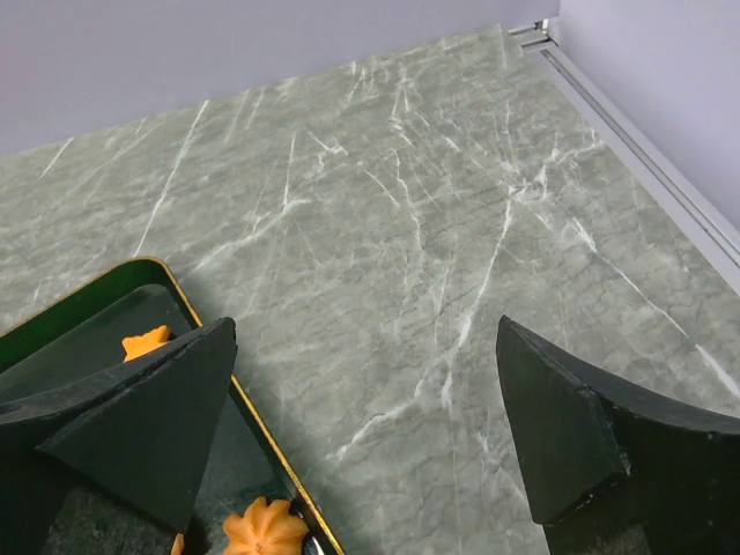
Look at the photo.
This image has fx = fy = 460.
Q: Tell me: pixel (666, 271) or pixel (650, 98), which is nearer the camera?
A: Pixel (666, 271).
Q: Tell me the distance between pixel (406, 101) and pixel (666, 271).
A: Roughly 10.5 inches.
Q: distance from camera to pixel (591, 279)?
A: Roughly 11.1 inches.
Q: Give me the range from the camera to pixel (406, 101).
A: Roughly 16.8 inches.
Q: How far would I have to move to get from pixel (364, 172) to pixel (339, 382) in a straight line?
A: Roughly 7.2 inches.
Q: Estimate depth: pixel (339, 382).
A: Roughly 10.5 inches.
